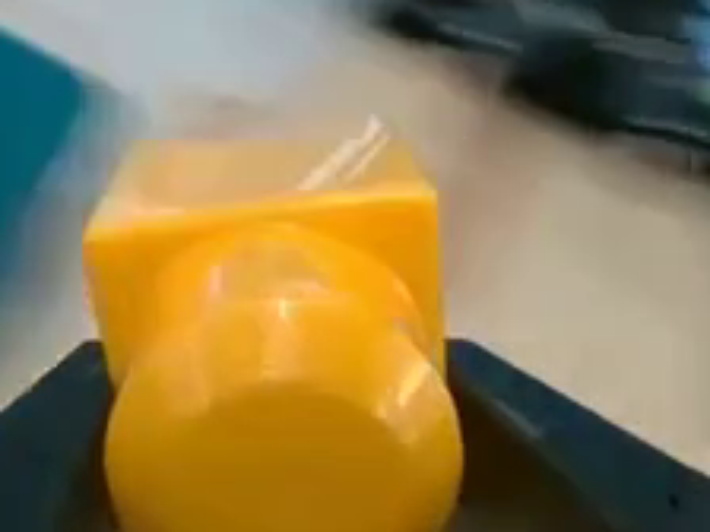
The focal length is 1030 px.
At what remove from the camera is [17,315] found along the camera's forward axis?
0.312 metres

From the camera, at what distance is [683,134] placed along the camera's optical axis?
0.578 m

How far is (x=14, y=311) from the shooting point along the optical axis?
0.311 metres

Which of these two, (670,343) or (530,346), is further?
(670,343)

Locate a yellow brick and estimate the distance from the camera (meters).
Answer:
(267, 381), 0.072 meters

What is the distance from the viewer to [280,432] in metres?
0.072

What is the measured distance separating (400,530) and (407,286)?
0.023 m

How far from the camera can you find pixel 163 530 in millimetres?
75

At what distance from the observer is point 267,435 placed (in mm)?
72

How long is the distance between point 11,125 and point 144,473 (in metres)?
0.251

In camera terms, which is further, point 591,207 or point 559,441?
point 591,207

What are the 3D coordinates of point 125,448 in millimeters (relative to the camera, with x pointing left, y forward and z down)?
(17, 74, 13)

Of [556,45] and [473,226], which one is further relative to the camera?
[556,45]

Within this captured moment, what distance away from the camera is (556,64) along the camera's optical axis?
0.573 m

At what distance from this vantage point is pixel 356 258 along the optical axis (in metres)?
0.090

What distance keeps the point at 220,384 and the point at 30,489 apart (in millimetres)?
15

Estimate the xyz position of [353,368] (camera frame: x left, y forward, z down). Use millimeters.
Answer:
(0, 74, 7)

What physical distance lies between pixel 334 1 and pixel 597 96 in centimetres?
15.1
